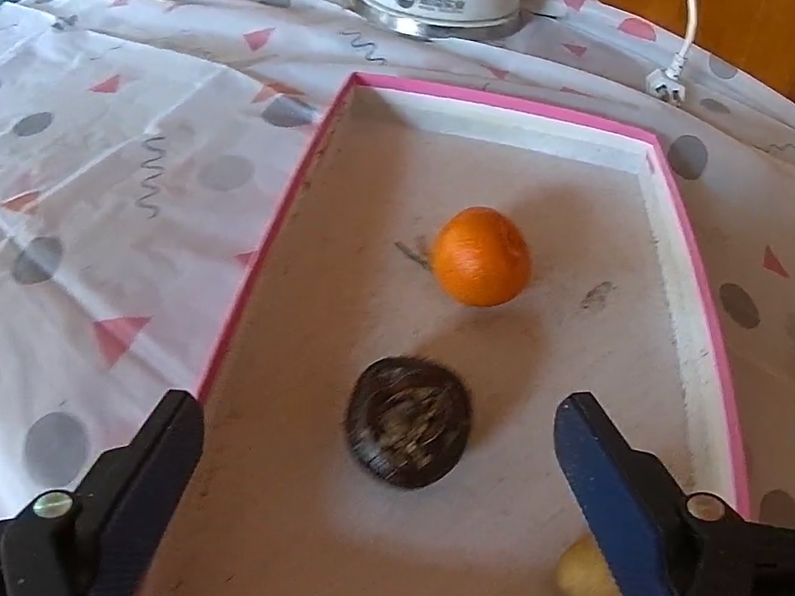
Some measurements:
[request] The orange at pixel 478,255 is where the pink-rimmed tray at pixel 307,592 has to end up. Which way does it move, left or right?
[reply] Right.
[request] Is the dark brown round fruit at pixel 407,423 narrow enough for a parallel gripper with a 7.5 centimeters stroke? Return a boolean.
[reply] True
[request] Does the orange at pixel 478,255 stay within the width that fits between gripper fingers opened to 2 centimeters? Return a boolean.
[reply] False
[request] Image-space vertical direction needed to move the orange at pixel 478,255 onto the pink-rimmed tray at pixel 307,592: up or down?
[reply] Down.
